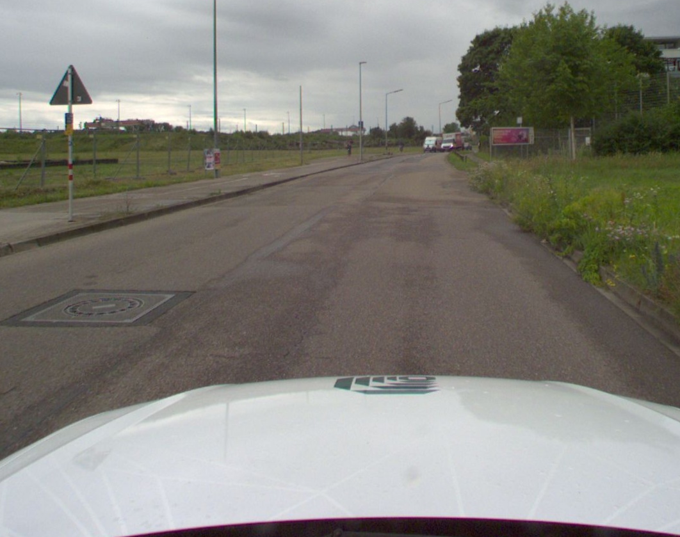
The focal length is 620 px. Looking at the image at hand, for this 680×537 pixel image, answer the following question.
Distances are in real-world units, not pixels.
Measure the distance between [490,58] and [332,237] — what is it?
59.1 meters

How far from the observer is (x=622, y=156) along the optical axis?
25.1 meters

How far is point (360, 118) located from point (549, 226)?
4653 centimetres

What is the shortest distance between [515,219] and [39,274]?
7.36 meters

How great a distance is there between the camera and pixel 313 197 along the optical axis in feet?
56.2

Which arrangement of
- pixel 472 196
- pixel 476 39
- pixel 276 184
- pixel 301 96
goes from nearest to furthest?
pixel 472 196 < pixel 276 184 < pixel 301 96 < pixel 476 39

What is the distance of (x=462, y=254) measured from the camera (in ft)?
27.2

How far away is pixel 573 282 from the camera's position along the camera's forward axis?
669 cm

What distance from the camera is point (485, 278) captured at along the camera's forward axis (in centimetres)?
694

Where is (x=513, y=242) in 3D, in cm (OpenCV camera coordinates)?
(258, -38, 915)

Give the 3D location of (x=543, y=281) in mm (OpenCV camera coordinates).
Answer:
(2186, 130, 6686)

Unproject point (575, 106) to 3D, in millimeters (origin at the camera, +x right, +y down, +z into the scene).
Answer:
(10565, -7057, 26403)

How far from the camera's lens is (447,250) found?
8590 millimetres

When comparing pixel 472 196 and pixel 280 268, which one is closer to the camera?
pixel 280 268

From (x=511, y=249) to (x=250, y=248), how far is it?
365cm

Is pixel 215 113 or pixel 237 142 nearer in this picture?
pixel 215 113

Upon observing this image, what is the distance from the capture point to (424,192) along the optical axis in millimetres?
17773

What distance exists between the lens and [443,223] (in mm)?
11446

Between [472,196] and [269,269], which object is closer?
[269,269]

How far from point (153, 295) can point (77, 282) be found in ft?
3.98

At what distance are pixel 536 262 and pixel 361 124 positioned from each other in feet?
157

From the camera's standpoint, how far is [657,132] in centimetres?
2616

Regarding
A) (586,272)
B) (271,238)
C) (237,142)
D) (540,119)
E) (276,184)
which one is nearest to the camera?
(586,272)
